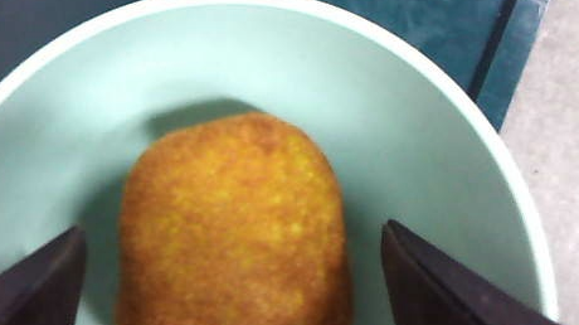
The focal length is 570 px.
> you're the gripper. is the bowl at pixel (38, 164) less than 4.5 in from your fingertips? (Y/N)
Y
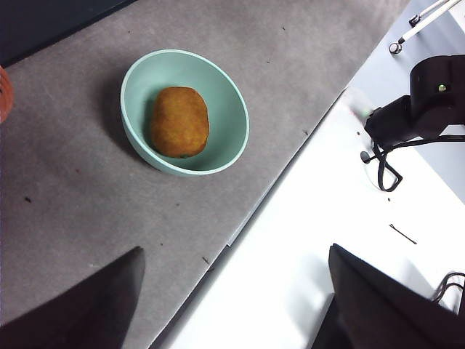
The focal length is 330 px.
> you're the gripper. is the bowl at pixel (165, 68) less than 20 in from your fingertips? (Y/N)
Y
